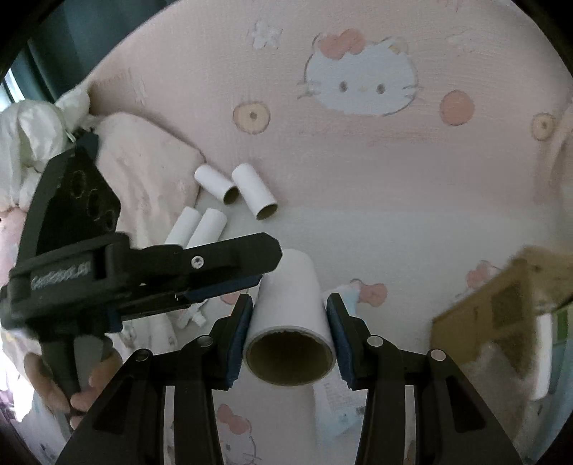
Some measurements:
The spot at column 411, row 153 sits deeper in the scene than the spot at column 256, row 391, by 3.5 in.
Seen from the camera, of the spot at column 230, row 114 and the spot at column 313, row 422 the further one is the spot at column 230, row 114.
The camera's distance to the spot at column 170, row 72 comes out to 11.0 in.
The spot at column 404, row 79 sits 9.7 in from the camera.
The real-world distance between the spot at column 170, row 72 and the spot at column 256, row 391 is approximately 21.4 in.
